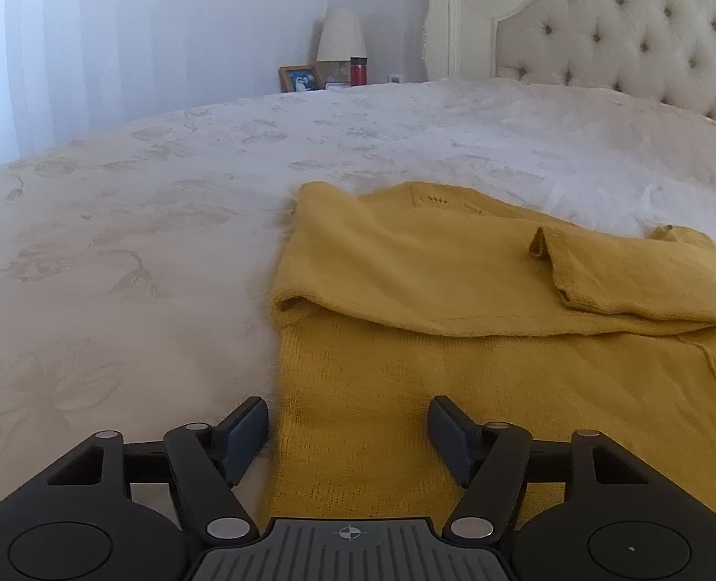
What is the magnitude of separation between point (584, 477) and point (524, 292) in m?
0.123

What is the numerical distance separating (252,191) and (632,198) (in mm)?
362

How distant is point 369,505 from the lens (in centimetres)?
9.7

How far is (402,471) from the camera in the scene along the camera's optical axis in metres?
0.106

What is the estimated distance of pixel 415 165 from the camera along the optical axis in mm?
346

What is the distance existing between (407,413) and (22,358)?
0.159 m

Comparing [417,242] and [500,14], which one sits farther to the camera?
[500,14]

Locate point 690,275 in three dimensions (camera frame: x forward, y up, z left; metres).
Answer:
(0.203, 0.013, -0.217)

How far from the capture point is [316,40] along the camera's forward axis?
1.445 meters

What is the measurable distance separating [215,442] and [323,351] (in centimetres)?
5.9

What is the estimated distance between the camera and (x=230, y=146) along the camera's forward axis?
0.429 meters

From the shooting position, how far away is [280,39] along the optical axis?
1327mm

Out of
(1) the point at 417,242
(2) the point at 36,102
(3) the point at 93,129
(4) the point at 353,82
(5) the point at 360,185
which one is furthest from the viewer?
(4) the point at 353,82

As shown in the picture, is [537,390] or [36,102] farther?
[36,102]

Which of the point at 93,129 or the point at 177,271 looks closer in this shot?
the point at 177,271

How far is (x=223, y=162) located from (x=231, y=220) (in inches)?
5.81

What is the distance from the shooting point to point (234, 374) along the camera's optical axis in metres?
0.135

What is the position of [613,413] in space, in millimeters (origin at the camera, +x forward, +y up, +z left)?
(118, -41, -89)

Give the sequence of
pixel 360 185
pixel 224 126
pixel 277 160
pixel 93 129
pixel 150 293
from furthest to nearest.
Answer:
pixel 93 129
pixel 224 126
pixel 277 160
pixel 360 185
pixel 150 293

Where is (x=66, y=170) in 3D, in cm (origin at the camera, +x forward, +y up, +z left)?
(37.5, 14.5, 33.6)

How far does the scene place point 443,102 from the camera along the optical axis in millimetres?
828

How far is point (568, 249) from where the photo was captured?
205 mm

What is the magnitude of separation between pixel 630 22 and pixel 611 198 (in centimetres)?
94.5
